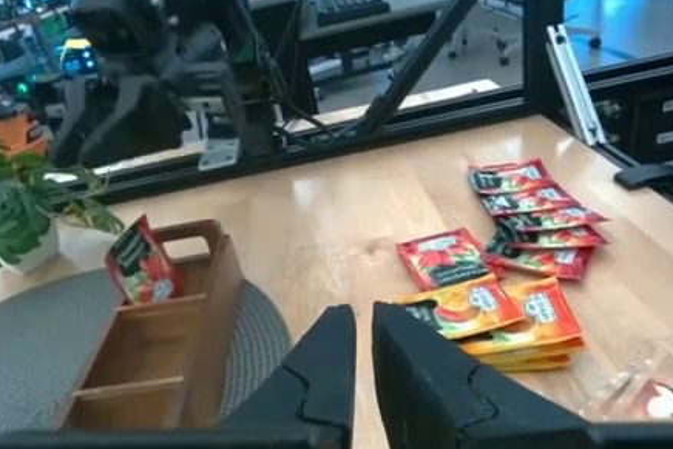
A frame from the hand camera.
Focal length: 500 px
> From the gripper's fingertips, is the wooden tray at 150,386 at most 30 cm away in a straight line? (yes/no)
Yes
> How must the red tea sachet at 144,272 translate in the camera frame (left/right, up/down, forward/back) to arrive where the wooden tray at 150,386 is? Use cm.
3.8 cm right, then 5.8 cm down, then 10.3 cm back
